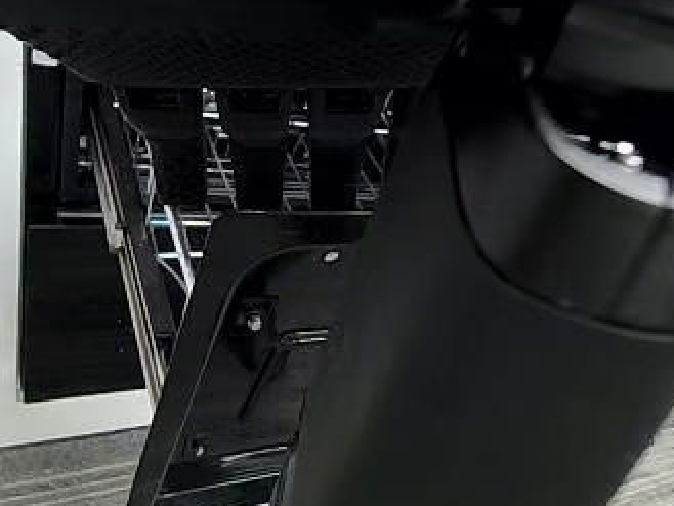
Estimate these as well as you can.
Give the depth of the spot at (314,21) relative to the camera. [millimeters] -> 62 millimeters
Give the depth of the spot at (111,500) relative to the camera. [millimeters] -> 715 millimeters
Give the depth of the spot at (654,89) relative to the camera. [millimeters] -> 62 millimeters
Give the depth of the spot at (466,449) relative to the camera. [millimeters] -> 78 millimeters
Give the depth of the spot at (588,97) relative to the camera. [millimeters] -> 62 millimeters
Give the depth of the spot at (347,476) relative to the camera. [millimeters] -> 87 millimeters
